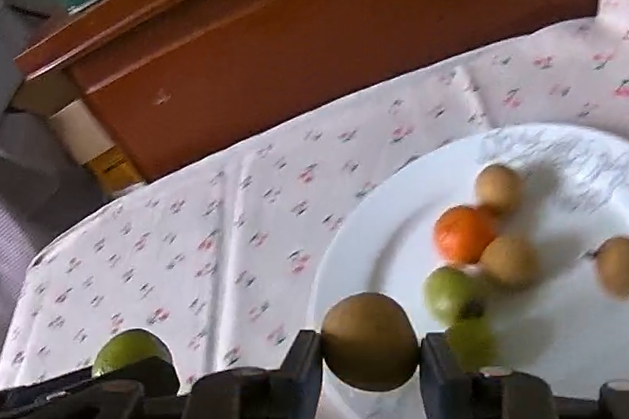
<question>Any idea how wide the green fruit @ column 452, row 295 is?</question>
<answer>Approximately 1.1 in.</answer>
<question>camera to the green fruit @ column 452, row 295 distance pls</question>
<answer>The depth is 10.3 in.</answer>
<question>What's the camera's distance to the white plate?</question>
<answer>11.7 in.</answer>
